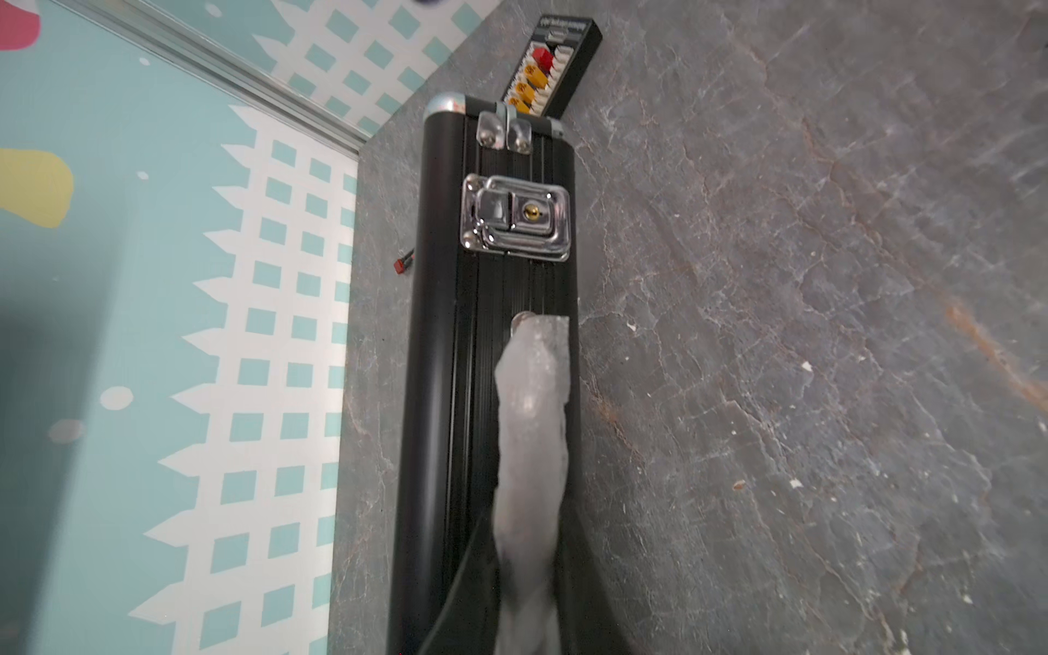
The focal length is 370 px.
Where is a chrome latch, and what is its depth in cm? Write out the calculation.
Location: (514, 212)
Edges: (461, 210), (570, 224)
Span in the image = √((570 - 461)² + (224 - 210)²) = 110 px
Actual span ≈ 4.0 cm
Depth = focal length × actual span / span in the image = 370 × 4.0 / 110 = 13.5 cm
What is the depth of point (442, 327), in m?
0.118
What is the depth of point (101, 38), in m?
0.406
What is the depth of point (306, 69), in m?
0.505
